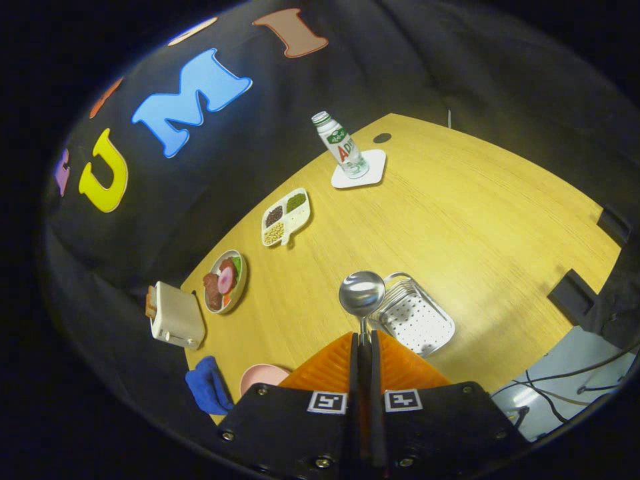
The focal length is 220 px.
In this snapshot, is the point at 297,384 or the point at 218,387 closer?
the point at 297,384

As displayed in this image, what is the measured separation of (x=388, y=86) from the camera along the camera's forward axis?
58.0 cm

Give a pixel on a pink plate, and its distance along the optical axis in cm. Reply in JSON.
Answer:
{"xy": [261, 377], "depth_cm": 32.7}

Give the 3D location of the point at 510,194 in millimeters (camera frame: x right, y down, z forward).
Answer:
(316, -98, 260)

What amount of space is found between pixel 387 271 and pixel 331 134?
344 millimetres

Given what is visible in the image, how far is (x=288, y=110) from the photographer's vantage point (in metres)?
0.587

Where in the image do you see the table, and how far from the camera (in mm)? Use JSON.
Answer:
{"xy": [467, 220], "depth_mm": 293}

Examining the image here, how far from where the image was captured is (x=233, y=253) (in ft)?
2.056

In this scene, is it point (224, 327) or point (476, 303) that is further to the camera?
point (224, 327)

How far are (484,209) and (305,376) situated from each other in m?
0.363

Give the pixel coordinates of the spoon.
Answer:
(362, 293)

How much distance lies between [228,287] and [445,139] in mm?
711

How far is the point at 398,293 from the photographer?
10.36 inches

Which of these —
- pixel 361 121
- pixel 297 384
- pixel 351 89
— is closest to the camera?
pixel 297 384

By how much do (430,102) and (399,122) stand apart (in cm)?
26.1

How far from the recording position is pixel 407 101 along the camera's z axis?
0.637 meters

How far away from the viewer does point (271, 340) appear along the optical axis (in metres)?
0.387

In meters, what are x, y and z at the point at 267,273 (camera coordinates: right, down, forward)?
(-0.128, 0.090, 0.511)

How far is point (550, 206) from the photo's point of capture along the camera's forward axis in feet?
0.652

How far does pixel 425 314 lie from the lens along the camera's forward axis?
0.795 feet
